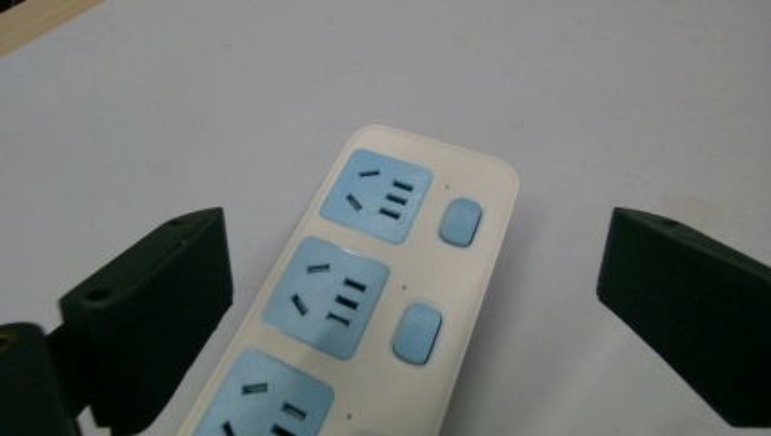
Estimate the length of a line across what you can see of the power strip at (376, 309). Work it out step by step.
Actual span ≈ 7.0 cm
Opposite edges: (270, 274), (468, 341)
Span in pixels = sqrt((468 - 270)^2 + (341 - 274)^2) = 209 px
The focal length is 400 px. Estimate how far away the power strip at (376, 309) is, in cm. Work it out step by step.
Depth = focal length * actual span / span in pixels = 400 * 7.0 / 209 = 13.4 cm
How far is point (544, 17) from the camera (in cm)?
22.8
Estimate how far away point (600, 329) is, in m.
0.15
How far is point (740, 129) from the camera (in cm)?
18.5
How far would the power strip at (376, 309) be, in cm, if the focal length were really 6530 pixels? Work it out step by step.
Depth = focal length * actual span / span in pixels = 6530 * 7.0 / 209 = 218.7 cm
